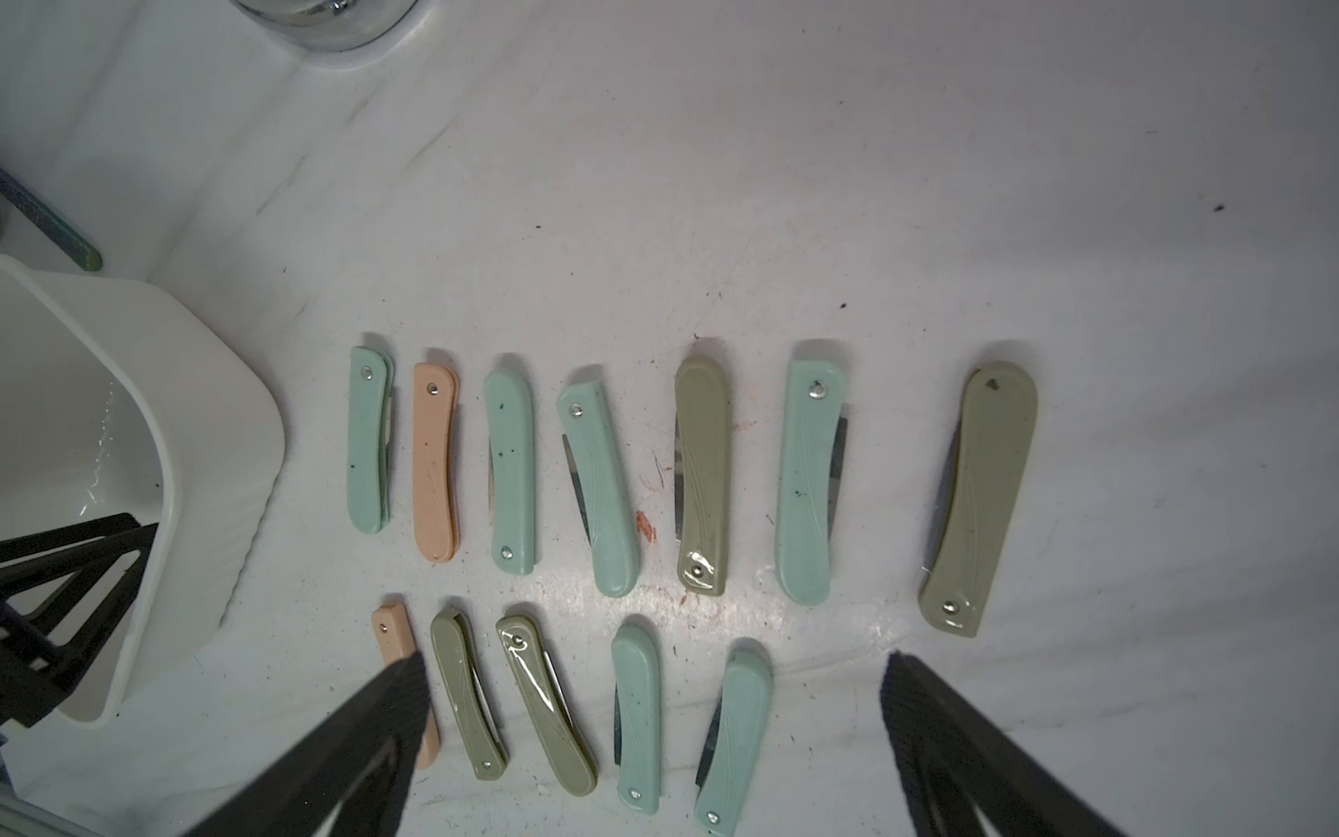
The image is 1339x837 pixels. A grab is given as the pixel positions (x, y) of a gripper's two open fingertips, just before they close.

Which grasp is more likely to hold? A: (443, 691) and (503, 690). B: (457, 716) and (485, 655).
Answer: A

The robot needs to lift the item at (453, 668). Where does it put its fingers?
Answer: [[439, 691], [505, 682]]

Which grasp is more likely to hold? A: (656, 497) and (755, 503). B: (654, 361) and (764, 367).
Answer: A

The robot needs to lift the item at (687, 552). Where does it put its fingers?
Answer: [[653, 471], [758, 481]]

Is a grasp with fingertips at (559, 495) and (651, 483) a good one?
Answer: Yes

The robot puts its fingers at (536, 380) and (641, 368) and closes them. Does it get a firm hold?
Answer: No

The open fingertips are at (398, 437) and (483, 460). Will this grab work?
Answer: Yes

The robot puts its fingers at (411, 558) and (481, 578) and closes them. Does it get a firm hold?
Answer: No

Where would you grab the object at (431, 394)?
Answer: [[407, 455], [473, 469]]

